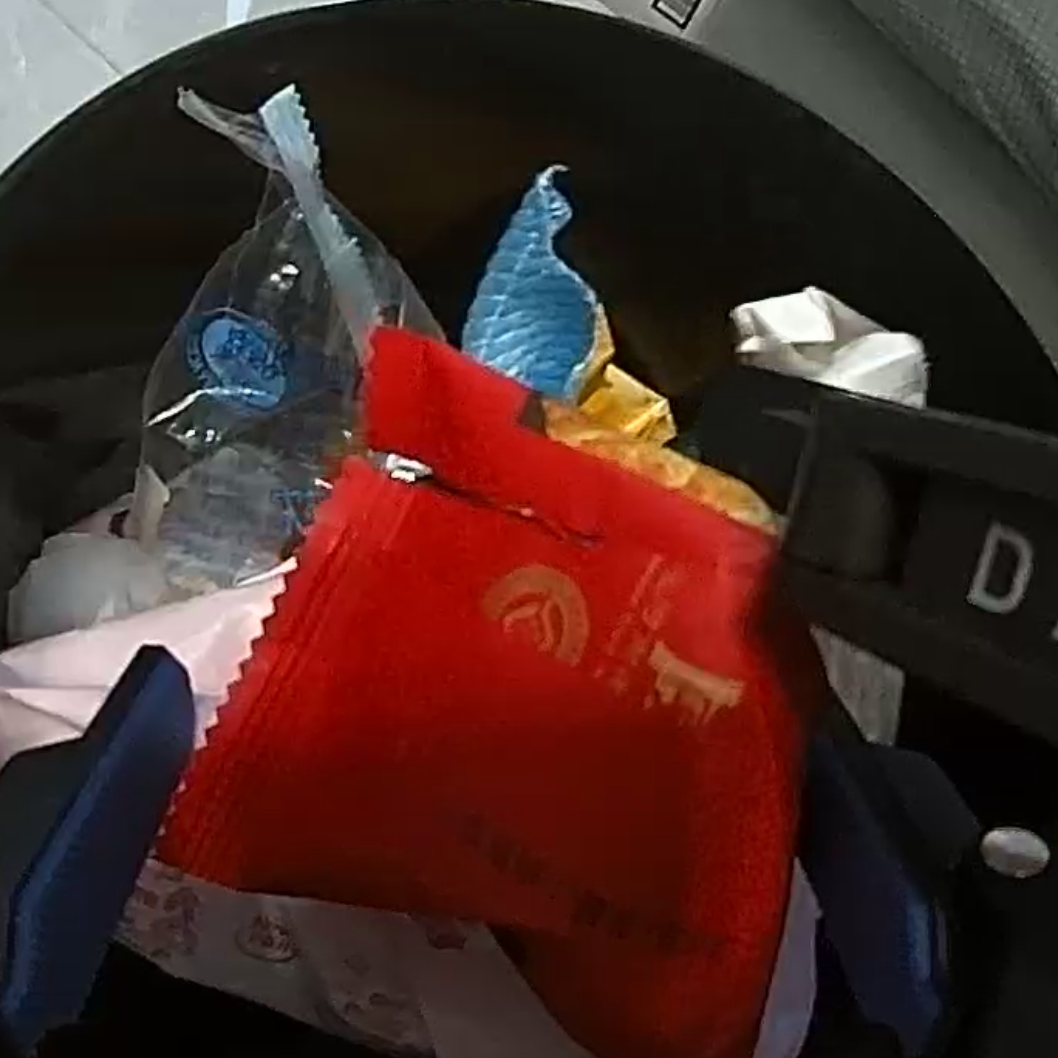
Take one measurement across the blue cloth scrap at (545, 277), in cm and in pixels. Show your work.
Physical size ≈ 1.8 cm
Edge pixels: (490, 258), (595, 295)
Size in the image = √((595 - 490)² + (295 - 258)²) = 111 px
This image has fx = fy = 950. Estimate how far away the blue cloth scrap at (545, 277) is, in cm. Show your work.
Depth = focal length · physical size / size in the image = 950 · 1.8 / 111 = 15.4 cm
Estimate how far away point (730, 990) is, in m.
0.090
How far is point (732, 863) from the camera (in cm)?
9.2
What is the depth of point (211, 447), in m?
0.168
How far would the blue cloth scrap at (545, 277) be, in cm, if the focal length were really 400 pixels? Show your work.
Depth = focal length · physical size / size in the image = 400 · 1.8 / 111 = 6.5 cm
